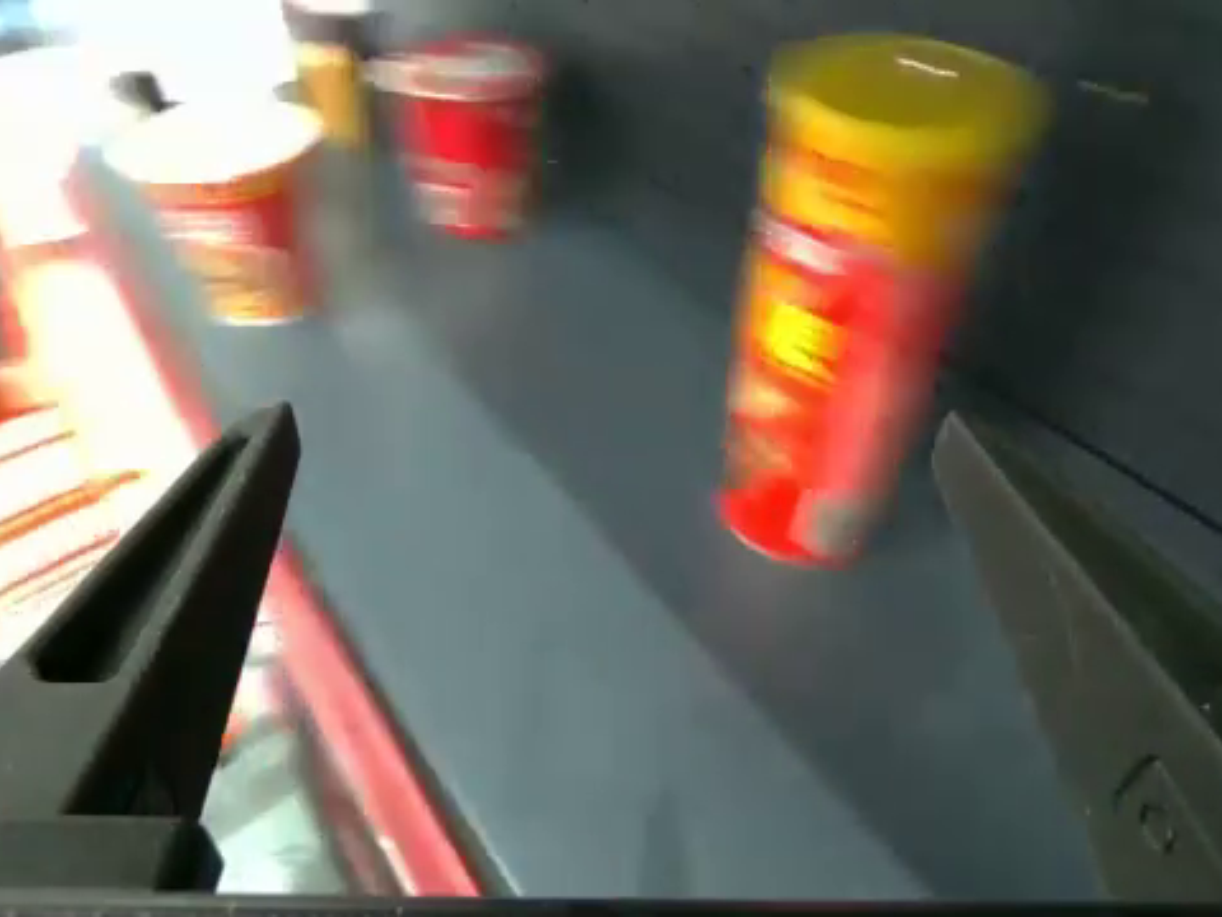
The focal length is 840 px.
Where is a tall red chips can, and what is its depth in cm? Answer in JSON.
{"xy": [469, 80], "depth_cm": 50.8}
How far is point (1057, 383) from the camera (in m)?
0.383
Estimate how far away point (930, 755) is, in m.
0.329
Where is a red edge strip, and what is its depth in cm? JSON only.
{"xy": [322, 671], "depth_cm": 35.7}
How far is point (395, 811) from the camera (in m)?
0.331
